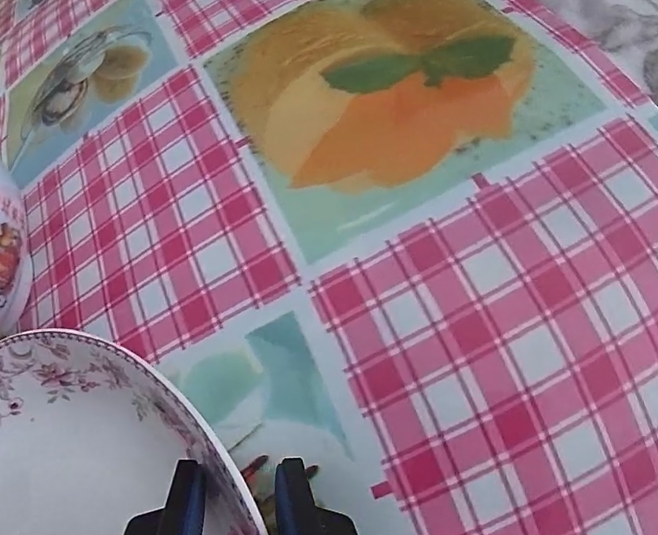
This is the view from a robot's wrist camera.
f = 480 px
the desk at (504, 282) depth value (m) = 0.123
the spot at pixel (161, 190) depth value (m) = 0.171
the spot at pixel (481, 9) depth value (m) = 0.164
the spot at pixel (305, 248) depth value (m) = 0.143
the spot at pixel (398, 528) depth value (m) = 0.105
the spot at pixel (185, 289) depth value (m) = 0.149
